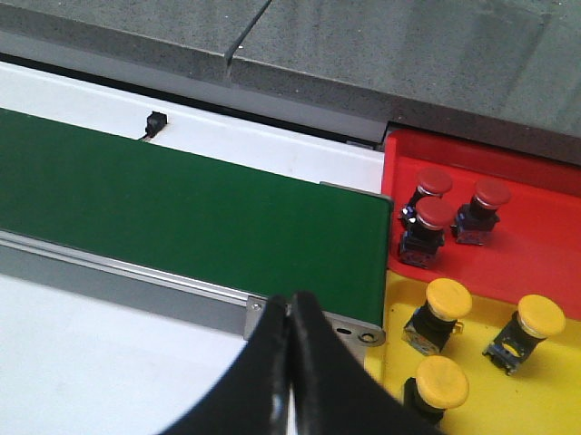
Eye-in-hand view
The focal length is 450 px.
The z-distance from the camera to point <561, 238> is 54 centimeters.
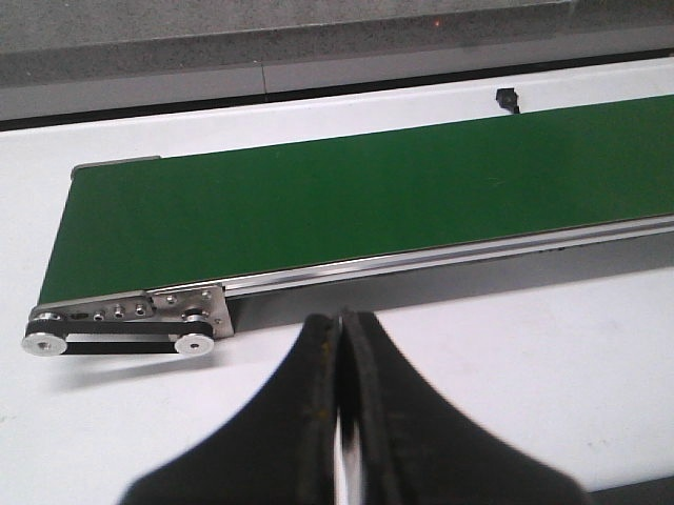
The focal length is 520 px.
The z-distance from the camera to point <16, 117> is 63 centimeters.
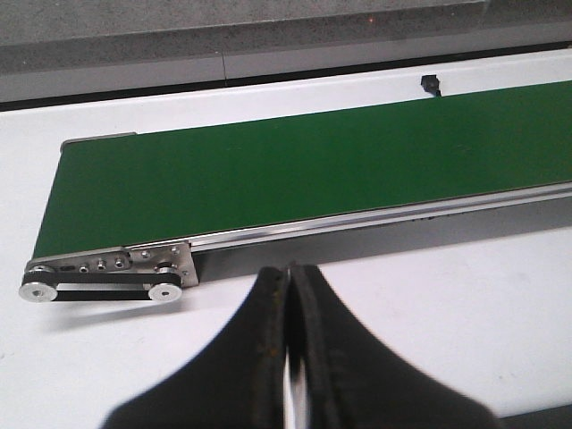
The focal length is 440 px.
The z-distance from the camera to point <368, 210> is 39 centimeters.
